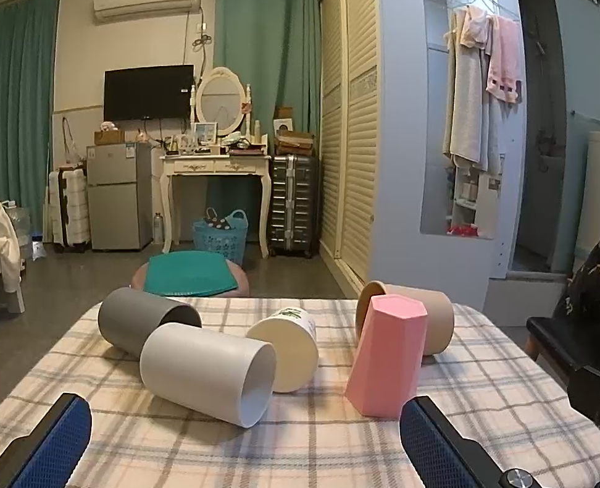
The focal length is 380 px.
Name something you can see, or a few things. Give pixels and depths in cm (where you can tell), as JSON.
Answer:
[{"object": "light grey cup", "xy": [209, 374], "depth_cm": 26.2}, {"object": "tan cup", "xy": [434, 322]}, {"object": "pink faceted cup", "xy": [385, 359], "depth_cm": 29.4}, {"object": "plaid-covered table", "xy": [289, 479], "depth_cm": 22.6}, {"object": "dark grey cup", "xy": [141, 322], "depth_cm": 33.2}, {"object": "green cushion", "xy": [191, 275], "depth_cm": 76.6}]

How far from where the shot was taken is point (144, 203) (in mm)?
2656

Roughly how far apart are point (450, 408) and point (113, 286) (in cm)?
200.3

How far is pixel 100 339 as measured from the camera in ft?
1.29

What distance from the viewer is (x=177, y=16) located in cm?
256.9

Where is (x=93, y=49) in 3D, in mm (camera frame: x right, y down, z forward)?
(-1633, -1702, 2549)

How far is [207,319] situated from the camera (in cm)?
47.3

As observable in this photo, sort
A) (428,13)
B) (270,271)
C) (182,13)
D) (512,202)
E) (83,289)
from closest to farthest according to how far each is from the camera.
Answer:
1. (428,13)
2. (512,202)
3. (83,289)
4. (270,271)
5. (182,13)

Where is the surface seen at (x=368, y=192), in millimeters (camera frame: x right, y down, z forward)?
(299, -225, 1621)

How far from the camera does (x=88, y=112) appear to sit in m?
2.67

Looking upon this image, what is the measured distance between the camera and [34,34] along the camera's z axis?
8.019ft

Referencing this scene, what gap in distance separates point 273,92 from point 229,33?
0.61m

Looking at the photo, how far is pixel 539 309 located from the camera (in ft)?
5.61

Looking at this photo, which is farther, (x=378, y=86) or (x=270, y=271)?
(x=270, y=271)

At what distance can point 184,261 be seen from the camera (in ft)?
2.83

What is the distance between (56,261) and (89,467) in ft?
8.68

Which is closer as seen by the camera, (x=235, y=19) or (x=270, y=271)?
(x=270, y=271)

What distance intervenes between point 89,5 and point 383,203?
298.5cm
